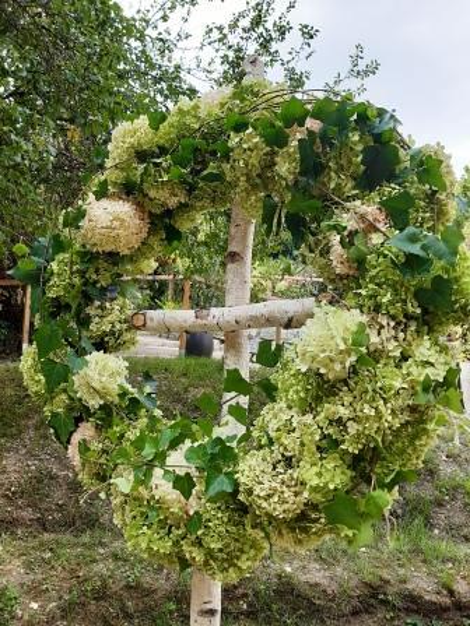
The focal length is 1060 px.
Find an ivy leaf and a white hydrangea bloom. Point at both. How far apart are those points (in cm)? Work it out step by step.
Ivy leaf: at (379, 164), depth ≈ 226.3 cm
White hydrangea bloom: at (329, 341), depth ≈ 199.9 cm
Difference across the image ≈ 39.4 cm
Depth difference = 226.3 - 199.9 = 26.4 cm
Straight-line distance = √(difference across the image² + depth difference²) = √(39.4² + 26.4²) = 47.4 cm
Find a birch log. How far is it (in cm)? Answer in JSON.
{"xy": [228, 317], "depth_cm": 265.6}
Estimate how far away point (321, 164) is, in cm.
229.6
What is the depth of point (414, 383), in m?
2.02
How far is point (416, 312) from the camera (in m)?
2.08
